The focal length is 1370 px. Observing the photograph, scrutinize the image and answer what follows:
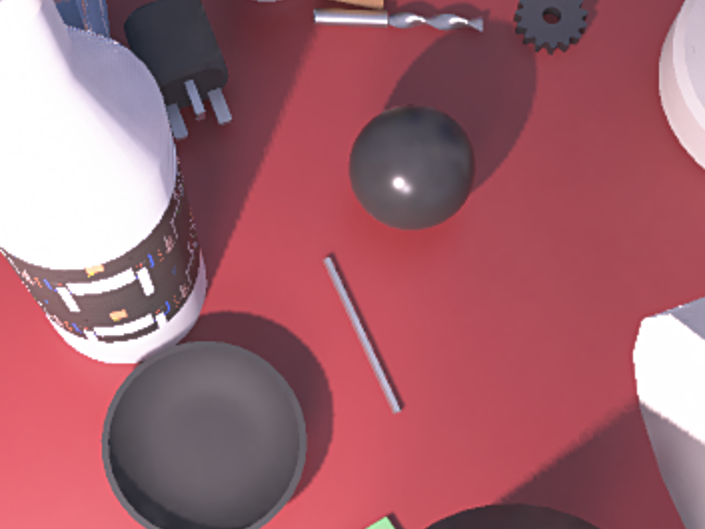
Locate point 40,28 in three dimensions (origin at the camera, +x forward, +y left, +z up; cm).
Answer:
(36.6, 8.4, 6.4)

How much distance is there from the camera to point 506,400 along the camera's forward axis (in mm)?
620

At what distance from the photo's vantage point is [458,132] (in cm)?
60.6

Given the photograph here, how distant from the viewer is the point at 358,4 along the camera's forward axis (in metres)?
0.67

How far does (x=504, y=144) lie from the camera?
0.66 m

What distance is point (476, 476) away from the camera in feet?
2.00

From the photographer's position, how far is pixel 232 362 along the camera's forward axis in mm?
605

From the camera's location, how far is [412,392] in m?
0.62

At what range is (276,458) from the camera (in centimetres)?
60.1
